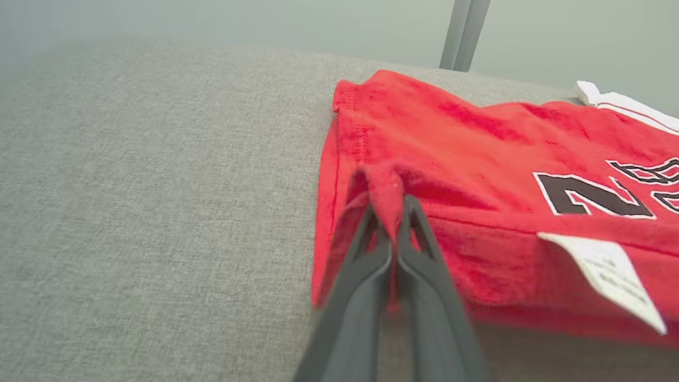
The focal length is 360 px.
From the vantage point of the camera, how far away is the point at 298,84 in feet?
1.107

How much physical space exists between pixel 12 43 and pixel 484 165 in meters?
0.970

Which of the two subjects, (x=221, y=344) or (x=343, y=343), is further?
(x=221, y=344)

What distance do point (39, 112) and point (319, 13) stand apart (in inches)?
20.79

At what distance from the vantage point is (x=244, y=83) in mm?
328

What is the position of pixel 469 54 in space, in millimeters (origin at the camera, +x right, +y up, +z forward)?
(275, 289, 721)

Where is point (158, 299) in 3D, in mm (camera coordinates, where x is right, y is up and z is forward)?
(-82, -49, 172)

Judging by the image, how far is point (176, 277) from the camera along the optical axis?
0.592 feet

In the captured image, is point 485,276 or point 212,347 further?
point 212,347

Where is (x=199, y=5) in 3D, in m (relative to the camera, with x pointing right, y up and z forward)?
(-0.259, 0.350, 0.691)

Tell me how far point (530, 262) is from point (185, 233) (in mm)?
169

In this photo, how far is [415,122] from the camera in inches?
10.59

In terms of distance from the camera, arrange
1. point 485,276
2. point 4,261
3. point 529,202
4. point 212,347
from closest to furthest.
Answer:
point 485,276
point 212,347
point 4,261
point 529,202

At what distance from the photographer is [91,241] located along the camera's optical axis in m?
0.193

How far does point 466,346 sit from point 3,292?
0.678 feet

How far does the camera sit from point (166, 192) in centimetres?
22.0

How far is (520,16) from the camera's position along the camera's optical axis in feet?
2.180

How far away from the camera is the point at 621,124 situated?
297 millimetres

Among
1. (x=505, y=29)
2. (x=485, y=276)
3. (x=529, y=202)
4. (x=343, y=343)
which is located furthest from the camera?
(x=505, y=29)

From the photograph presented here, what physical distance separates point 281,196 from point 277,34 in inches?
23.25

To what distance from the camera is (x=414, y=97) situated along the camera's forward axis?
0.281m

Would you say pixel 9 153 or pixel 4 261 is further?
pixel 9 153

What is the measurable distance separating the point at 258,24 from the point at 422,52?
0.328 metres
